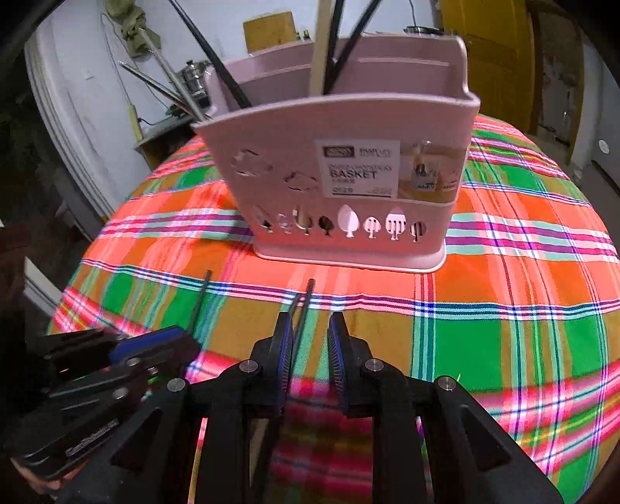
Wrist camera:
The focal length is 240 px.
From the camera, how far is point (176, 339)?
Around 12.7 centimeters.
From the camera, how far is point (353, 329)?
Around 13.1 centimeters.
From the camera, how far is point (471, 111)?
Around 6.5 centimeters.
